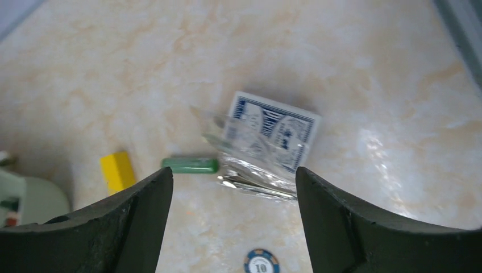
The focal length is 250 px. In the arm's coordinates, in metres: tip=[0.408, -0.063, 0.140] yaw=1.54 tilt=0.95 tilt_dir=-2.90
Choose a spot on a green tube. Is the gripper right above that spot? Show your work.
Green tube: pixel (185, 165)
Spot straight below the gripper: (272, 161)
Offset right in the image ≈ -0.101 m
Offset up in the image ≈ -0.006 m
Image right, in the arm's axes = (cos(yaw), sin(yaw)) = (cos(1.54), sin(1.54)) = (0.031, 1.000)
Image up, in the arm's axes = (-sin(yaw), cos(yaw)) = (-1.000, 0.031)
Move = offset right × image right + offset up × image up = -0.101 × (0.031, 1.000) + (-0.006) × (-1.000, 0.031) = (0.003, -0.101) m
Target = tip + move = (0.408, -0.063) + (0.003, -0.101) = (0.411, -0.164) m
Length of the move = √(0.003² + (-0.101)²) = 0.101 m
Lined up (within 0.02 m)? 0.101 ≥ 0.02, so no
